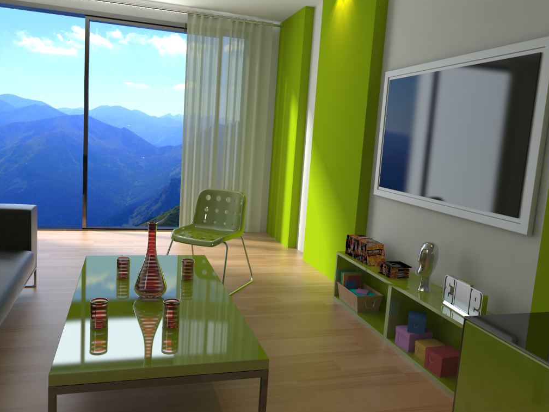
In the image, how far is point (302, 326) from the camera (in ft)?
10.5

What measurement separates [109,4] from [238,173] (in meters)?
2.39

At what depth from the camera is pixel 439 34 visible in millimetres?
3073

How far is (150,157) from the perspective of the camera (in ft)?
38.5

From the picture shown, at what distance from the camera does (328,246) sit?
4402 millimetres

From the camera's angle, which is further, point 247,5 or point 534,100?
point 247,5

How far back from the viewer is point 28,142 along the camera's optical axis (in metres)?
10.8

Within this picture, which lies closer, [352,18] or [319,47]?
[352,18]

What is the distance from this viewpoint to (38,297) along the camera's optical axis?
339cm

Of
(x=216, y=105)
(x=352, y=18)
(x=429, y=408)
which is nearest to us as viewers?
(x=429, y=408)

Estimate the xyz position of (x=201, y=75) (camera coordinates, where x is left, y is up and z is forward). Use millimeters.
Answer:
(857, 1529, 5676)

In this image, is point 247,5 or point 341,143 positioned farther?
point 247,5

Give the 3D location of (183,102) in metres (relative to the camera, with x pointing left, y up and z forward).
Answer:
(2.21, 2.51, 11.66)

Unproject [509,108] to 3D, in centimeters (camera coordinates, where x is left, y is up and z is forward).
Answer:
(-119, 50, 245)

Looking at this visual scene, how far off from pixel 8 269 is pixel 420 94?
9.12 feet

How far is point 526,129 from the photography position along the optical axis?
234cm

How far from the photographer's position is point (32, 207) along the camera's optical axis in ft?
11.2

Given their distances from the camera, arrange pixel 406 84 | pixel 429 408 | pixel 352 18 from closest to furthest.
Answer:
1. pixel 429 408
2. pixel 406 84
3. pixel 352 18

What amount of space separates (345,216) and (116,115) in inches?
346

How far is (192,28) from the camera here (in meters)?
5.55

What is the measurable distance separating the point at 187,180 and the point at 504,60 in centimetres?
400

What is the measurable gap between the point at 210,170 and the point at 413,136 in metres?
3.11

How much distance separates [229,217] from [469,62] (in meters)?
2.19
